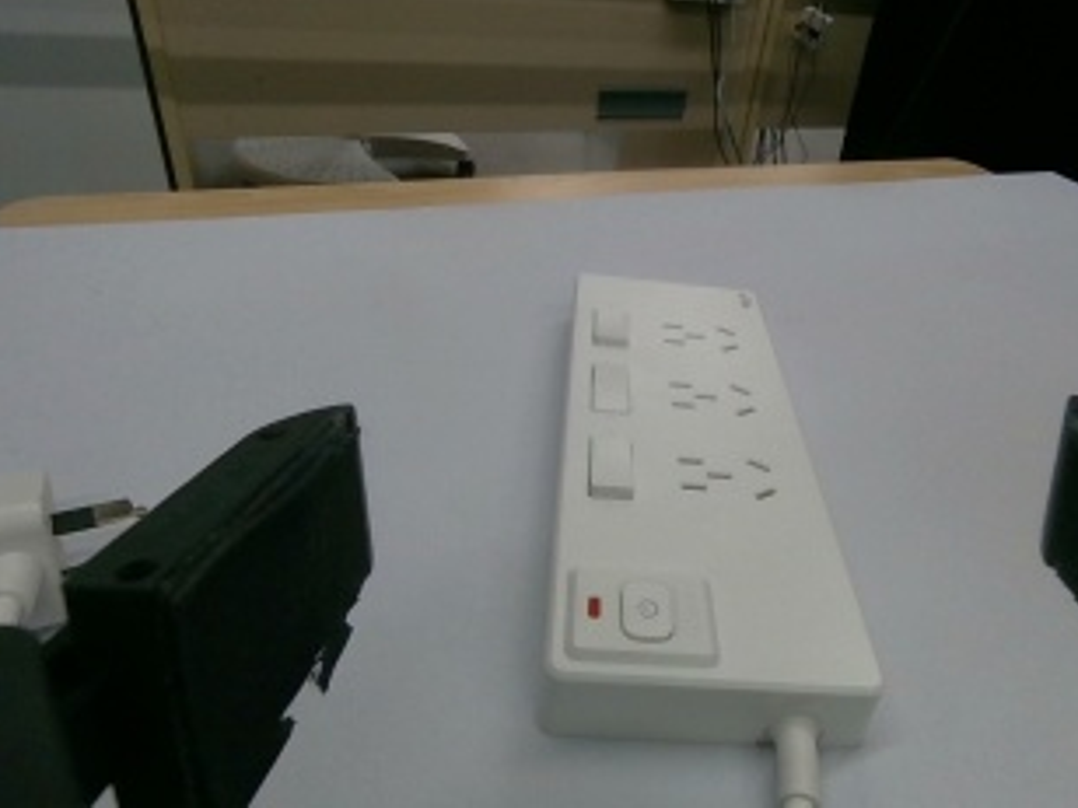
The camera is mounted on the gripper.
The z-distance from the camera to the strip located at (x=708, y=512) is 0.235 m.
The real-world width of the strip located at (x=708, y=512) is close to 0.084 m.
The distance from the camera to the plug located at (x=8, y=536) is 0.183 m.
